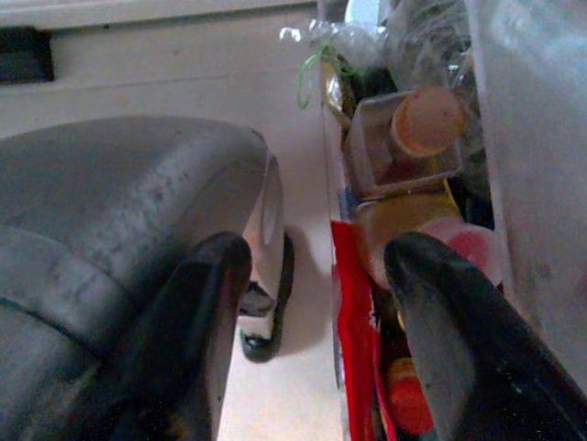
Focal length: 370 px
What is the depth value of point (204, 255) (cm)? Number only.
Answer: 8.3
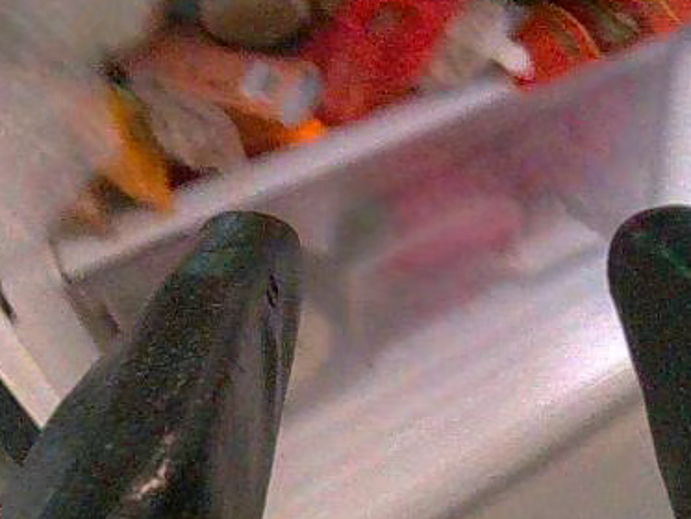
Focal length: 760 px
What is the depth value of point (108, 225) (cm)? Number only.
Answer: 43.7
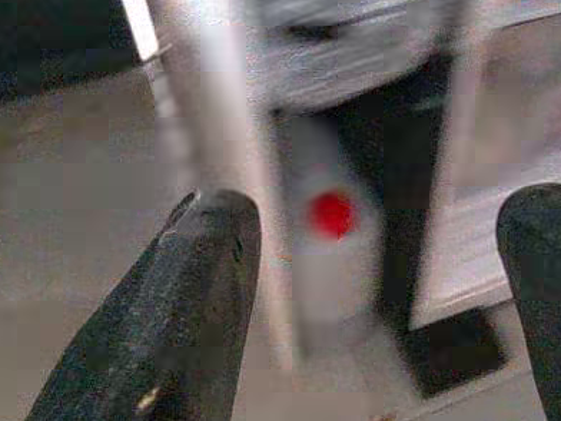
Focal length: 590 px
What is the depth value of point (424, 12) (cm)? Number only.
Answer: 32.9
